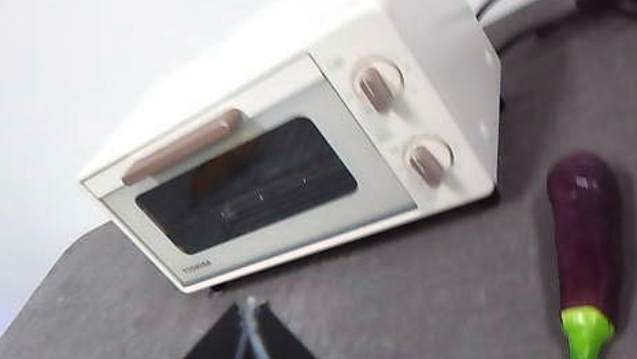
* **breadth of the eggplant at x=585, y=248 (centimeters):** 4.0
* **the eggplant at x=585, y=248 z-depth (centimeters):** 37.8
* **3D distance between the oven at x=311, y=133 and the eggplant at x=585, y=248 (centimeters):** 21.2
